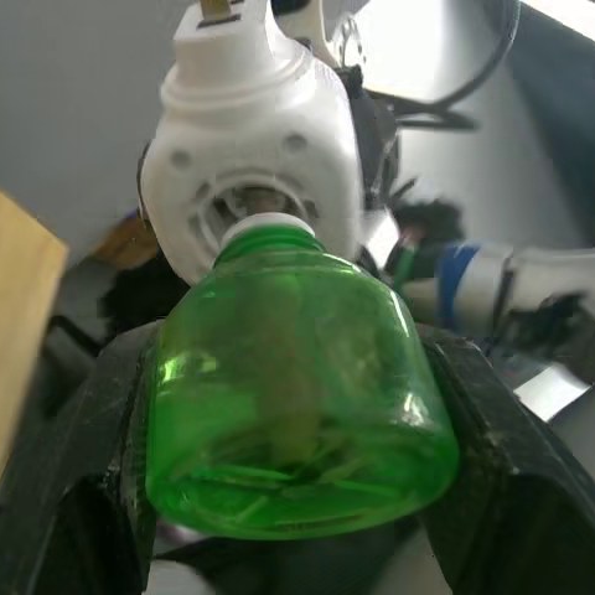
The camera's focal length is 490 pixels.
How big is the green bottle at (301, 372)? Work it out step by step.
Actual size: about 5.6 cm
Edges: (301, 222), (301, 537)
Size in the image = 537 - 222 = 315 px
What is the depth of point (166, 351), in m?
0.071
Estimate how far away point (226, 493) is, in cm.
6.4
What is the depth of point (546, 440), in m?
0.060
